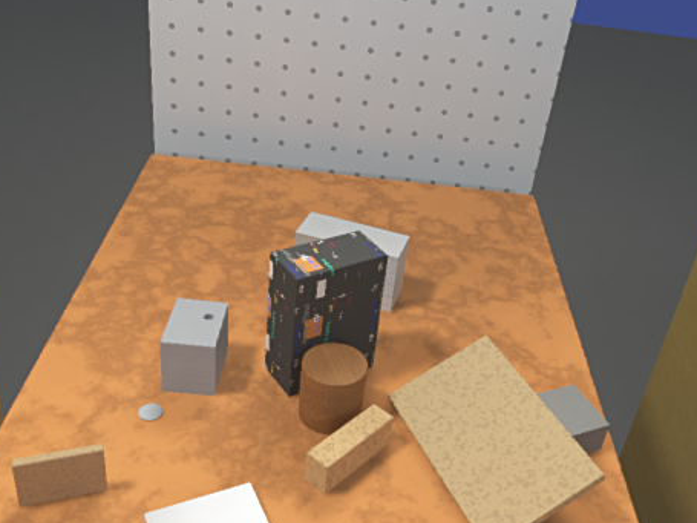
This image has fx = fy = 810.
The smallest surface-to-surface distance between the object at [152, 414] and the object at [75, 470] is 6.7 centimeters.
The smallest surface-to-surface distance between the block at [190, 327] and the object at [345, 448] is 11.9 centimeters.
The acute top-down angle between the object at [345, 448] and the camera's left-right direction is 47 degrees.
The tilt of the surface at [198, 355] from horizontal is 90 degrees.
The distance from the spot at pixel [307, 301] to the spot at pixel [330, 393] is 7.6 centimeters.
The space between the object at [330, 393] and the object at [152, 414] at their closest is 11.1 centimeters.
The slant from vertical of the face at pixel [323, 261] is 90 degrees.
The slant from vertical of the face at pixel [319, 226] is 90 degrees.
